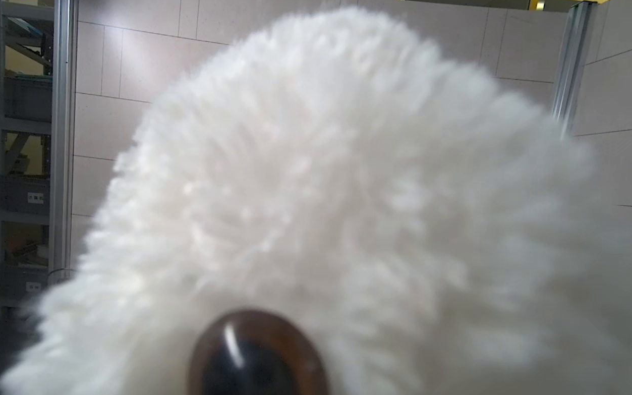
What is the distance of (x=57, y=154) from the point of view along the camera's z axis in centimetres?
63.2

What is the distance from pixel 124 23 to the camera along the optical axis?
25.90 inches

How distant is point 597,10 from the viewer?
832 millimetres

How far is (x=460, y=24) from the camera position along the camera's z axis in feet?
2.85

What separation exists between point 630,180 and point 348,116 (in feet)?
2.71

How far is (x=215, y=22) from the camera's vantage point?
71.6 centimetres

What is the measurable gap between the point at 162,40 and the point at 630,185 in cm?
90.7

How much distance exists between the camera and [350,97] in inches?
2.74

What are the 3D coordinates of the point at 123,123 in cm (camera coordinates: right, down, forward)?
(-41.2, -14.5, 67.6)

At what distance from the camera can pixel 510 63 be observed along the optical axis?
2.846 feet

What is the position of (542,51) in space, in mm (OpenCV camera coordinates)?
(489, -297, 874)

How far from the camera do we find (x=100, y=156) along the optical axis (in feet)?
2.19

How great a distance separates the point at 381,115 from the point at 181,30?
759mm

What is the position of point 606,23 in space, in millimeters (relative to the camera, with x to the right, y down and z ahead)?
(561, -317, 808)

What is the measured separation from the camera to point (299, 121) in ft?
0.22
